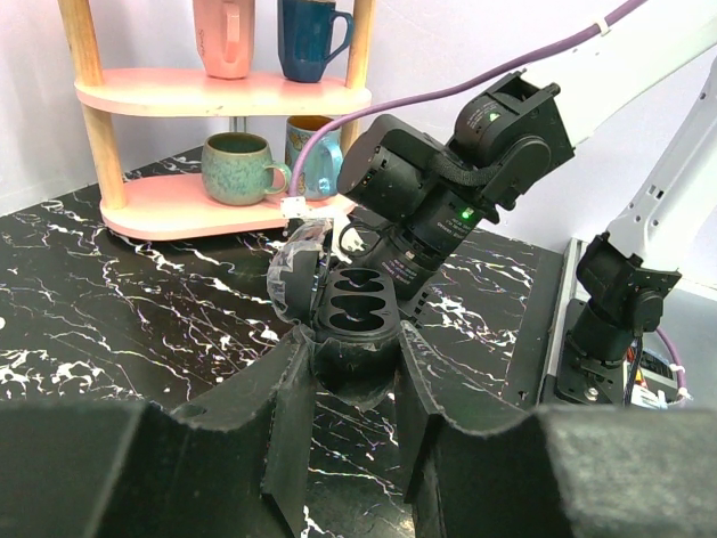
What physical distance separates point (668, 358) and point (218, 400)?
2.102 feet

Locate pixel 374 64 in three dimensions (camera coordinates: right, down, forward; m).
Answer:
(0.028, -0.364, 0.790)

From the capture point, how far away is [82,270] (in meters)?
0.549

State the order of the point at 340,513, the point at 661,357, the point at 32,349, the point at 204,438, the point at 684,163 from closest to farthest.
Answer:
the point at 204,438 → the point at 340,513 → the point at 684,163 → the point at 32,349 → the point at 661,357

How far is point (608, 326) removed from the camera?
0.491 meters

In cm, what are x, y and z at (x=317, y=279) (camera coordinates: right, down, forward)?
(-1.1, 0.3, 12.1)

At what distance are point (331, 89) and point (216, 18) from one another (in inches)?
7.15

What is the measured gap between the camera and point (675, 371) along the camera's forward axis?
0.529m

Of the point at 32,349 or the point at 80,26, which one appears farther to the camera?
the point at 80,26

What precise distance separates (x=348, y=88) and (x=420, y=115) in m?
0.168

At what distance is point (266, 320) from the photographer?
20.52 inches

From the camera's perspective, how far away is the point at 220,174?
63.7 cm

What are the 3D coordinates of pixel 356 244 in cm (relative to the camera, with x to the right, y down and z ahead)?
(-0.2, -2.4, 43.1)

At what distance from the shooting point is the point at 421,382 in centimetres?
9.1

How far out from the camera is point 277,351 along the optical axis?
0.362 feet

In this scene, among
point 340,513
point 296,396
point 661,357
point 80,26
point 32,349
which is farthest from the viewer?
point 661,357

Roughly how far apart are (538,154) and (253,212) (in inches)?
17.83

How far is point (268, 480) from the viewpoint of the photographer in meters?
0.062

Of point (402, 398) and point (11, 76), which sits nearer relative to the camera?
point (402, 398)

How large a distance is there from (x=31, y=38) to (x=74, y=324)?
396 mm

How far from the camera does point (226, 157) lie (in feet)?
2.041

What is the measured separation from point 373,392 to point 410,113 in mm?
758

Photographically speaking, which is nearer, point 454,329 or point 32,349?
point 32,349
